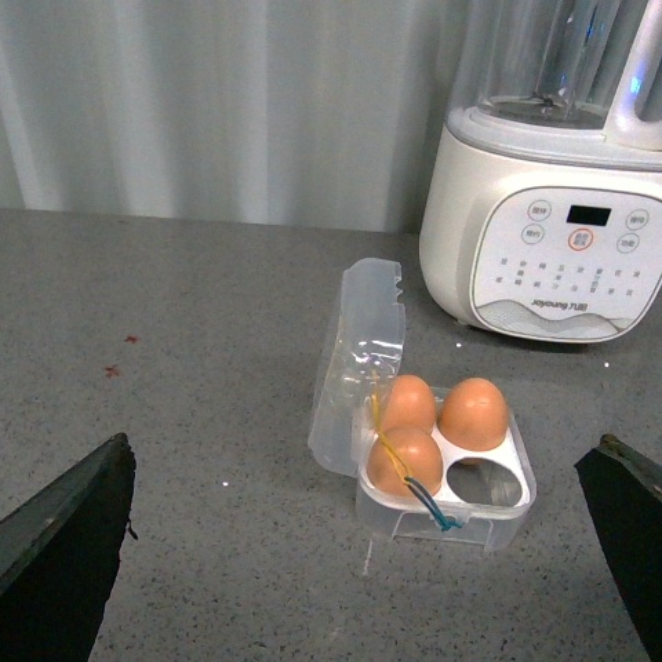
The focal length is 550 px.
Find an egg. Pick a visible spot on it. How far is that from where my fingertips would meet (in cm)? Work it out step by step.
Where the fingertips would meet: at (356, 455), depth ≈ 10.2 cm
Egg: at (472, 421), depth ≈ 32.1 cm
Ahead = object depth − fingertip depth = 32.1 − 10.2 = 21.9 cm
Right of the fingertips ≈ 8.7 cm
Down from the fingertips ≈ 2.7 cm
Total distance = √(ahead² + right² + down²) = √(21.9² + 8.7² + 2.7²) = 23.7 cm
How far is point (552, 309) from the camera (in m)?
0.450
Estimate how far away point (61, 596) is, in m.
0.075
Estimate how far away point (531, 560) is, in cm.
30.2
